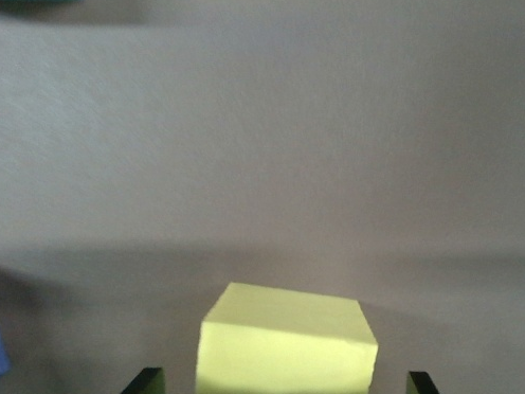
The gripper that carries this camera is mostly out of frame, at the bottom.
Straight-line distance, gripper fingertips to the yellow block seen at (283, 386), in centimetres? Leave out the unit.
1.7
